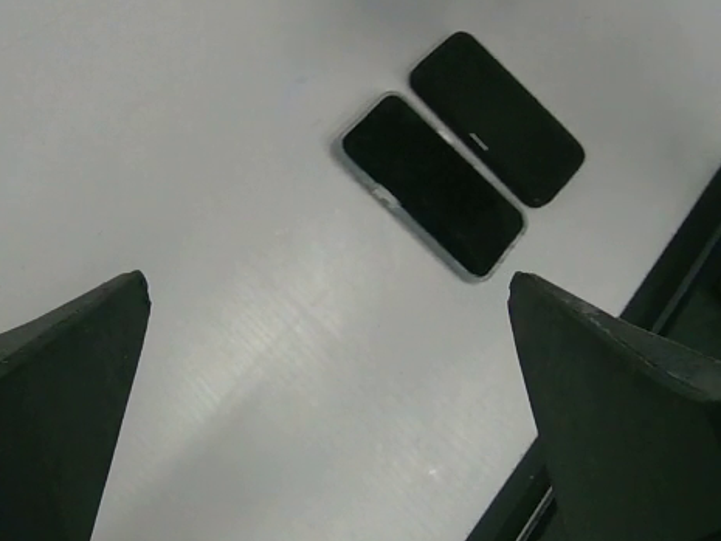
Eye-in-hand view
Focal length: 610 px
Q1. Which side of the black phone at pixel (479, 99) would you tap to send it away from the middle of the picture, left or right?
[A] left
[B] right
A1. A

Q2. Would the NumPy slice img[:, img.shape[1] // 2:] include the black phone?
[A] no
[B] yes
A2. B

